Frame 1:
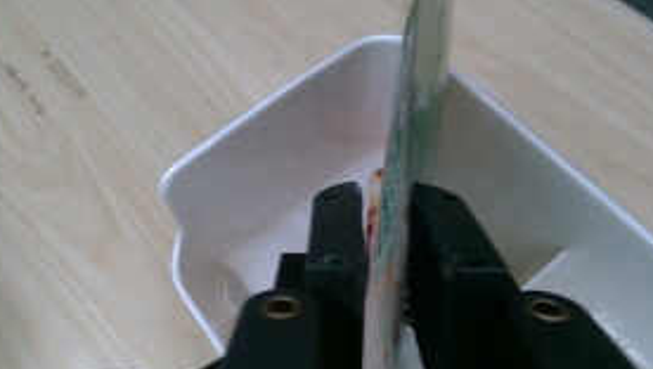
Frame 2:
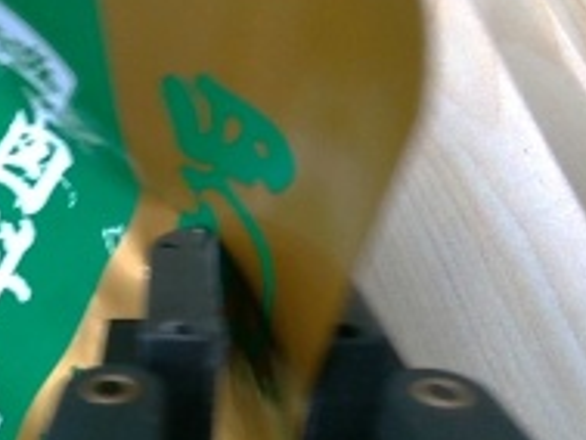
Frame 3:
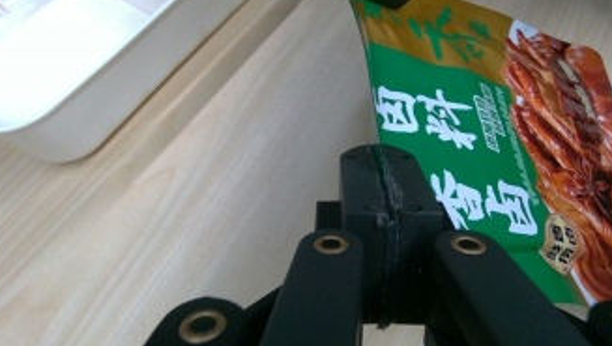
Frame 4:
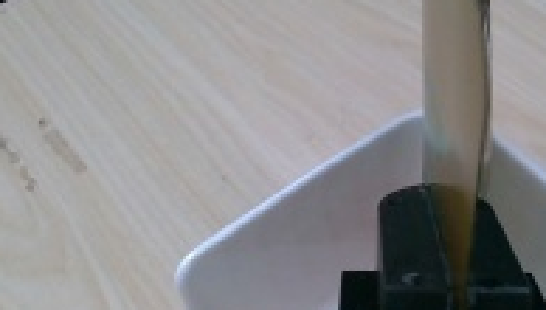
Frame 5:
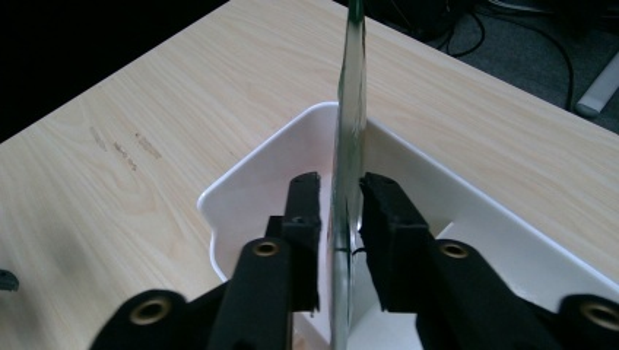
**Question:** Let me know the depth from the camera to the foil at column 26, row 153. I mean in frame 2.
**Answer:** Roughly 133 mm

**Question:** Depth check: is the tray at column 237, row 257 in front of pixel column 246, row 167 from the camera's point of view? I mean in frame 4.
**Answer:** Yes

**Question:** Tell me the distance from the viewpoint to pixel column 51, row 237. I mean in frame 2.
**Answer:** Roughly 129 mm

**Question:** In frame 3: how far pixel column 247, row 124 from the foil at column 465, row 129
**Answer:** Roughly 122 mm

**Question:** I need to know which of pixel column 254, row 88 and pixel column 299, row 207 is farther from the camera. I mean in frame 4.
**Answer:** Pixel column 254, row 88

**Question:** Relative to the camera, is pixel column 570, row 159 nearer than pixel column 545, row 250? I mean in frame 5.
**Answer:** No

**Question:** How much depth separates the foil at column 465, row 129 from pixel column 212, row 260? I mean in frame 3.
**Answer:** Roughly 46 mm

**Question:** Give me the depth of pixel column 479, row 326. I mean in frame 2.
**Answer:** Roughly 167 mm

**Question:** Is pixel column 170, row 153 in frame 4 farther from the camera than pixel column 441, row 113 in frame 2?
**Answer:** Yes

